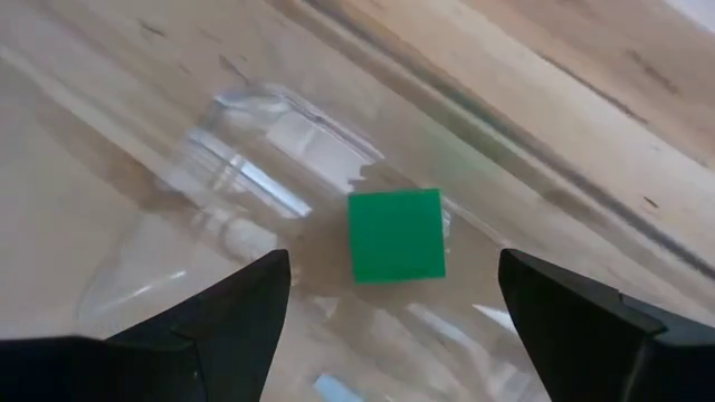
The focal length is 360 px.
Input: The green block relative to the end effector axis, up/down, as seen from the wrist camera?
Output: Up by 5 millimetres
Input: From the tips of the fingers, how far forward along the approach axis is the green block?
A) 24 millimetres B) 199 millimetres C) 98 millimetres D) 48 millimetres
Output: A)
